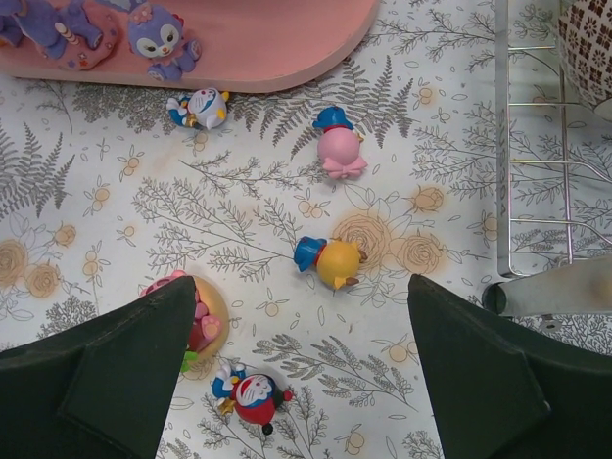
Where along the depth axis is the mat near (x=300, y=290), counting from the camera in centimetres? Leave out the unit. Answer: 26.8
Report the point-to-point distance between the point at (x=228, y=208) and the blue hat near (x=332, y=117). Answer in centimetres. Leave out the unit. Answer: 10.2
The blue toy near (x=202, y=107) from the mat near (x=300, y=290), distance in centimetres? Leave out the unit. Answer: 15.3
Depth estimate for the blue hat near (x=332, y=117), please. Answer in centimetres. Leave out the unit. Answer: 27.3
Of the two, the point at (x=164, y=416) and the point at (x=267, y=189), which one is farther back? Answer: point at (x=267, y=189)
